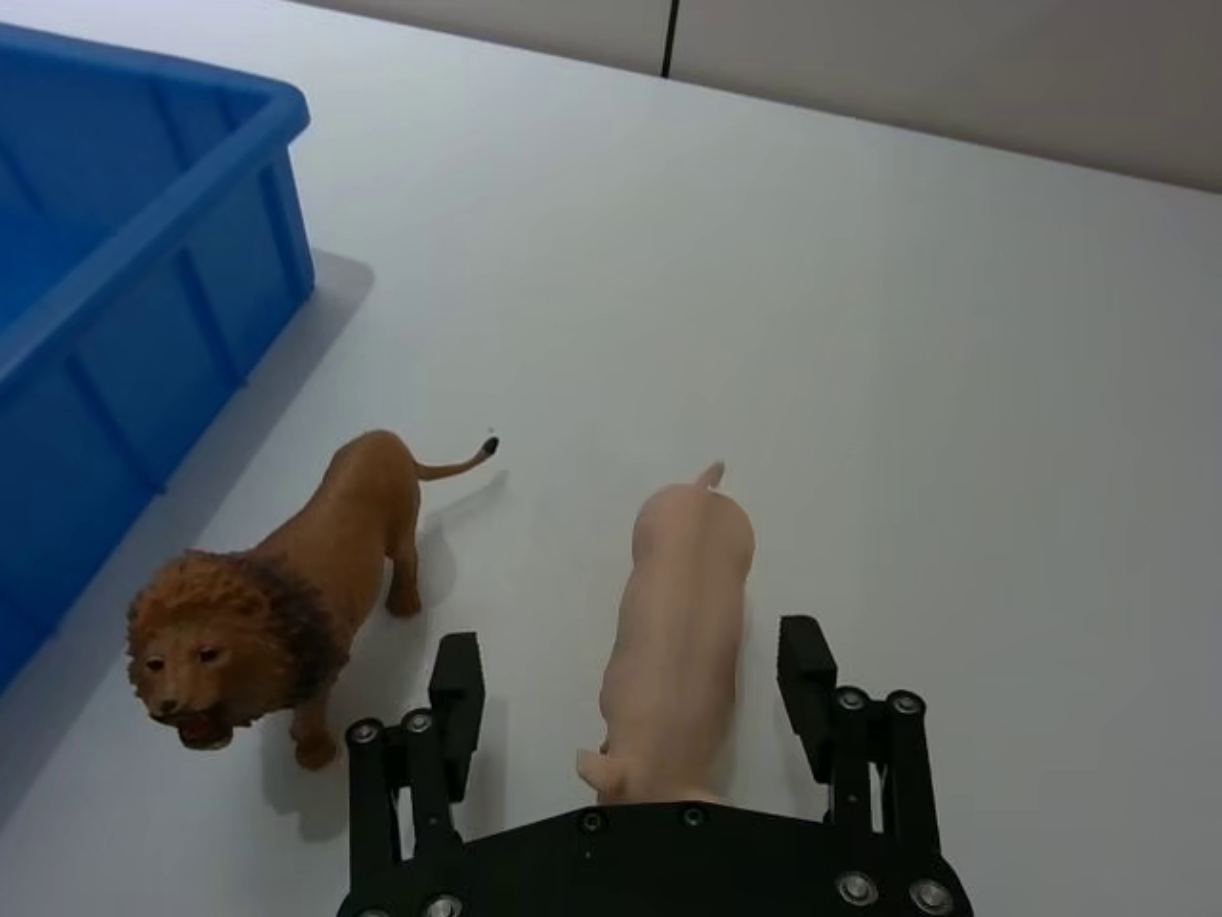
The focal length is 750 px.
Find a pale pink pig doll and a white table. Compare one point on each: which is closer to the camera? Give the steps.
Pale pink pig doll: pixel (680, 610), depth ≈ 17.0 cm
White table: pixel (955, 342), depth ≈ 30.8 cm
Depths: 17.0 < 30.8
Closer to the camera: pale pink pig doll
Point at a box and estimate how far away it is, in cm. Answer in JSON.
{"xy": [136, 285], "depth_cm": 18.5}
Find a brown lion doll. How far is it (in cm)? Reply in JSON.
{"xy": [285, 581], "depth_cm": 13.6}
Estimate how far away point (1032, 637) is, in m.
0.22
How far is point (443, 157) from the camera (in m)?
0.36
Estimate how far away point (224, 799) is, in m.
0.17
